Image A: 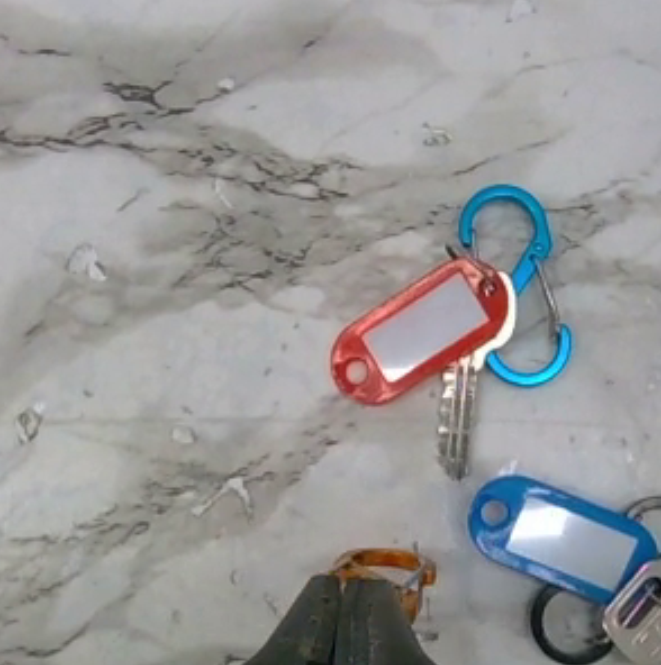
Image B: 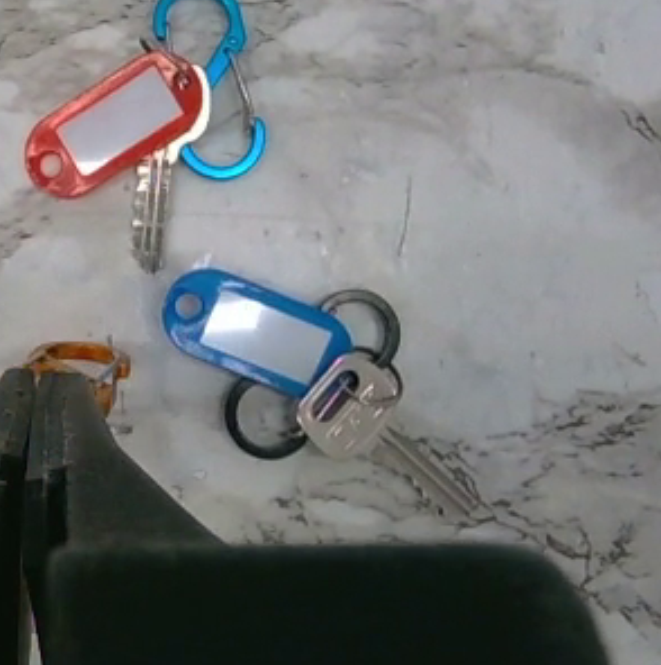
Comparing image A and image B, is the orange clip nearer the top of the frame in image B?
yes
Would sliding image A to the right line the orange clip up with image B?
no
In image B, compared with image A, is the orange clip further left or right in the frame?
left
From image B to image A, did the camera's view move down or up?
up
